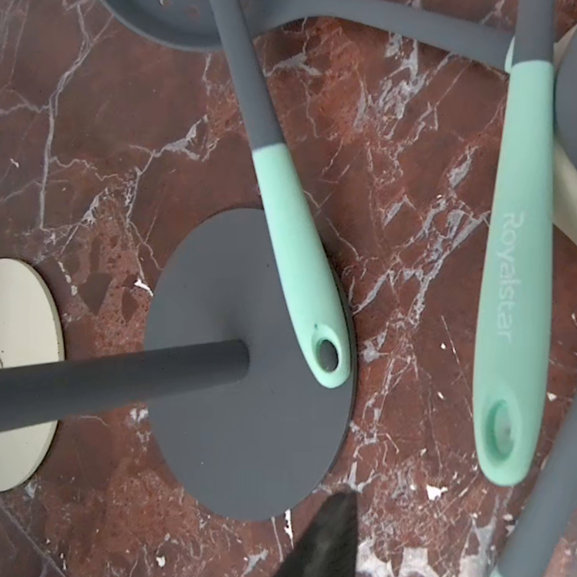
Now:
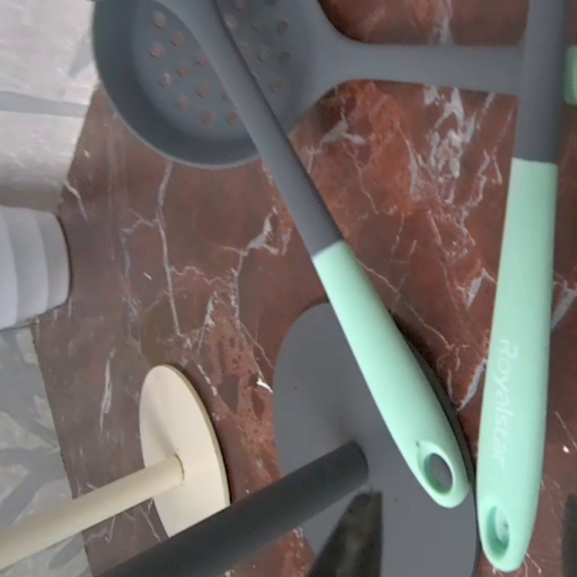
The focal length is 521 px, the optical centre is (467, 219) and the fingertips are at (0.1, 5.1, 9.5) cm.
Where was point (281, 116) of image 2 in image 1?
[249, 23]
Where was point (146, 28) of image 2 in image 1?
out of view
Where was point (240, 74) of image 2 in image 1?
out of view
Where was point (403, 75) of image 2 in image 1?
[376, 22]
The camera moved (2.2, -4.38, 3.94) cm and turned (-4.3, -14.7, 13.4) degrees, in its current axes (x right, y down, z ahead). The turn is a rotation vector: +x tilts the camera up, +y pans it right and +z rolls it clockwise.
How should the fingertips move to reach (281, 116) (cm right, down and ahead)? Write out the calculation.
In image 1: (249, 23)
Lens distortion: small, but non-square pixels can throw off triangulation
Depth by eye ≈ 22.2 cm
Right of the camera ≈ -7.9 cm
Down from the camera ≈ -4.1 cm
Offset = (right, down, depth) - fingertips = (-7.9, -4.1, 22.2) - (0.1, 5.1, 9.5) = (-8.0, -9.2, 12.7) cm
Between the fingers? no
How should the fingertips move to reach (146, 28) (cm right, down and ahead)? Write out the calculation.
In image 1: out of view, so can't triangulate
Depth by eye ≈ 22.7 cm
Right of the camera ≈ -14.0 cm
Down from the camera ≈ -7.8 cm
Offset = (right, down, depth) - fingertips = (-14.0, -7.8, 22.7) - (0.1, 5.1, 9.5) = (-14.1, -12.9, 13.2) cm
Between the fingers? no
